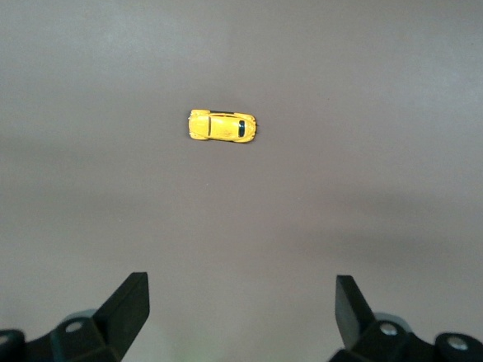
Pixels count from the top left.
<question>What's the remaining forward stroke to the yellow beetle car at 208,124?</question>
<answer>0.343 metres from the fingertips.</answer>
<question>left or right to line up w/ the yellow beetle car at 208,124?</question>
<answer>Left, no doubt.</answer>
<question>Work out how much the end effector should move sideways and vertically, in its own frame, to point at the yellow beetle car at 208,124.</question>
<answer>Shift 0.075 metres left and 0.083 metres up.</answer>
